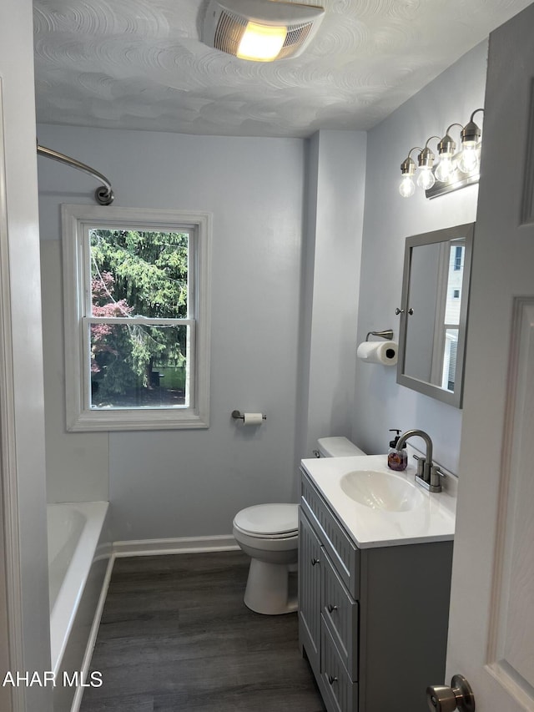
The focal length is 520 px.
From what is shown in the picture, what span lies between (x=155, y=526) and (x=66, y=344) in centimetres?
122

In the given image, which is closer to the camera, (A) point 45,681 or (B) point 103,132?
(A) point 45,681

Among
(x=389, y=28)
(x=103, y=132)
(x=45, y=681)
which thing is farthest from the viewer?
(x=103, y=132)

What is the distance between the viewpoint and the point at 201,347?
9.90ft

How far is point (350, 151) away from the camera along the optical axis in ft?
9.26

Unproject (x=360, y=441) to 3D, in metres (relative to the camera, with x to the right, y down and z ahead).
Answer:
(0.52, 0.48, 2.88)

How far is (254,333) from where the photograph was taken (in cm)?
308

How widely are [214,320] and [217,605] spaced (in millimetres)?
1535

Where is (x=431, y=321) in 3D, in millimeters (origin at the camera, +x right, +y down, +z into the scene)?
(660, -137, 2068)

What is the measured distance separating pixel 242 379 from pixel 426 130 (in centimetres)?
165

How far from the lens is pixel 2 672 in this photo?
3.71 feet

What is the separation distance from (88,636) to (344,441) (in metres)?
1.54

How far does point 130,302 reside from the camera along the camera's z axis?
3.01 m

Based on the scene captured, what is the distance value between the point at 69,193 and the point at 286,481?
82.7 inches

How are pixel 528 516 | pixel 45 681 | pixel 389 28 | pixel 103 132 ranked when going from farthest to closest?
1. pixel 103 132
2. pixel 389 28
3. pixel 45 681
4. pixel 528 516

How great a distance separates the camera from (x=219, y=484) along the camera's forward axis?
10.4ft

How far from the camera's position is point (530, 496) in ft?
2.43

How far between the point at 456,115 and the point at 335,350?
1.38 meters

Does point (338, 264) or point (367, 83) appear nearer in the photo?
point (367, 83)

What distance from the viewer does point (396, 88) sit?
7.14ft

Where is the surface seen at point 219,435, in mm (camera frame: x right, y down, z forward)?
(-286, 481, 3133)

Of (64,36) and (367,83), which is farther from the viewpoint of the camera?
(367,83)

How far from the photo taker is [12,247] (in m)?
1.13
